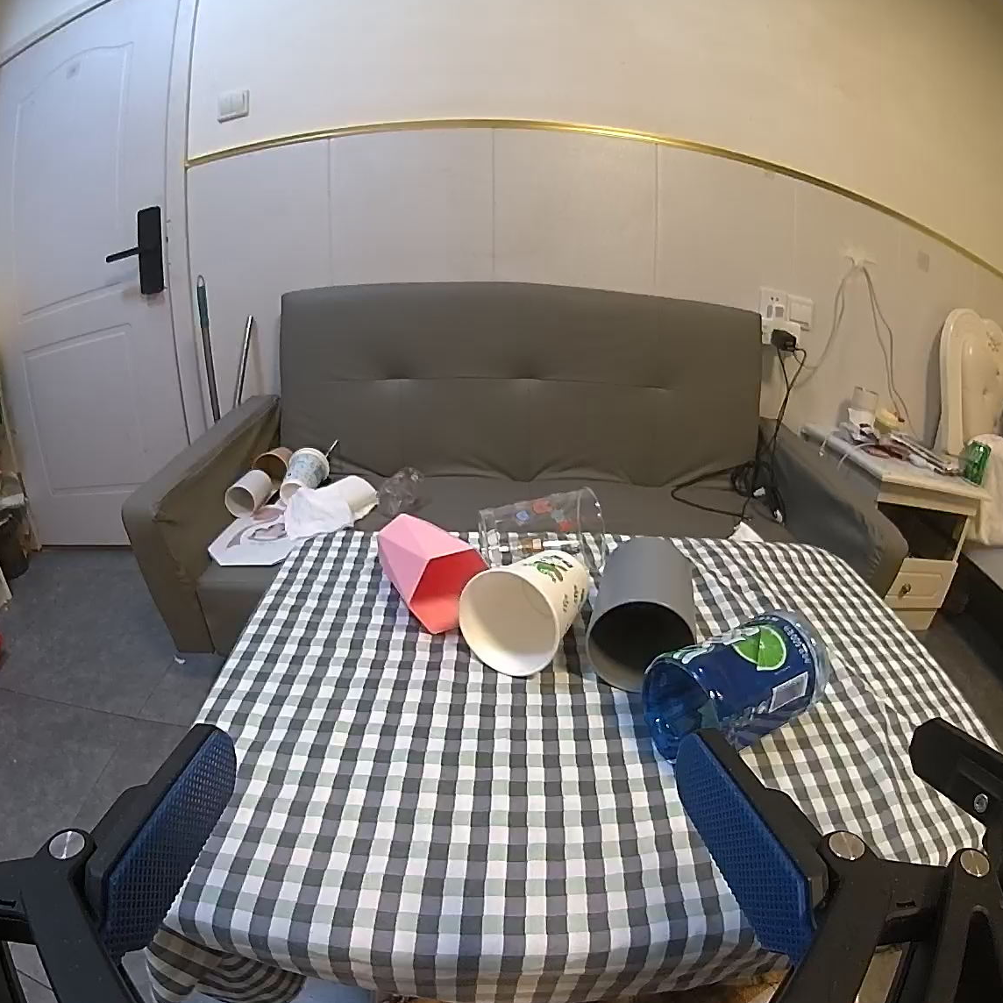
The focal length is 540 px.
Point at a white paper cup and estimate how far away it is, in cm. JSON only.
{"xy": [520, 608], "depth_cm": 33.9}
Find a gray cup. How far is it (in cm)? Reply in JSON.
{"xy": [647, 592], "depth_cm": 31.2}
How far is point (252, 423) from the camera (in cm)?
112.2
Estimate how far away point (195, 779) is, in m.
0.090
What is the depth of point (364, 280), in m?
1.160
